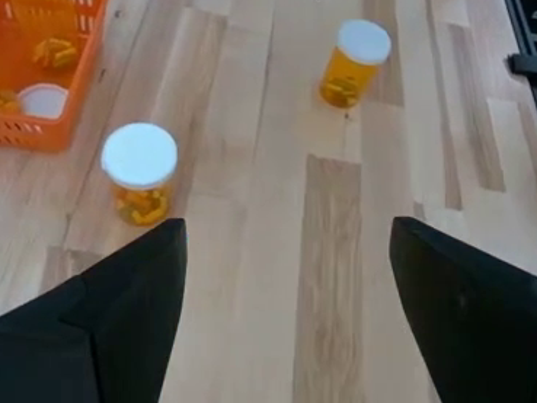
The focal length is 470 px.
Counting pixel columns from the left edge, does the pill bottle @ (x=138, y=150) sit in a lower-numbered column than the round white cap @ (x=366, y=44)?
Yes
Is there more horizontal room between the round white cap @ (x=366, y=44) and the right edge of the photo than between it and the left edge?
No
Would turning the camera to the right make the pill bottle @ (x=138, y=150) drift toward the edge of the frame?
Yes
